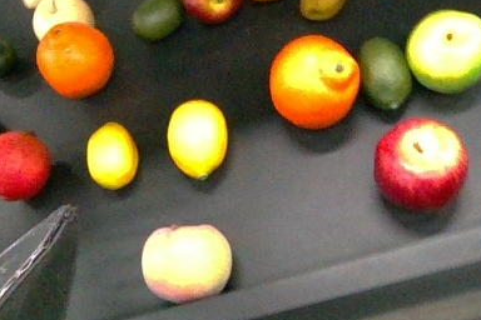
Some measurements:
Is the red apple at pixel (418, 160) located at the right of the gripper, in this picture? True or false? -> True.
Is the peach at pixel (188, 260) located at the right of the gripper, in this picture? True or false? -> False.
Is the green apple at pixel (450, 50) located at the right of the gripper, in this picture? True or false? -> True.
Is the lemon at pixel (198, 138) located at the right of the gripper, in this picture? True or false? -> False.
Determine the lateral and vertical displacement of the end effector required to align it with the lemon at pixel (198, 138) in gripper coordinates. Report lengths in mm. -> You'd move 50 mm left and 214 mm down.
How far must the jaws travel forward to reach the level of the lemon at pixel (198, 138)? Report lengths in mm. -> 366 mm more.
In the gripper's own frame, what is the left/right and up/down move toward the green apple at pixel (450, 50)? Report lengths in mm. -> Move 200 mm right and 121 mm down.
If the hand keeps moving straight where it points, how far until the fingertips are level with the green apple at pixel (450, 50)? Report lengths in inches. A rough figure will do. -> 15 in forward.
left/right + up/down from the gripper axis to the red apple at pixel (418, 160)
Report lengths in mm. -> You'd move 147 mm right and 179 mm down.
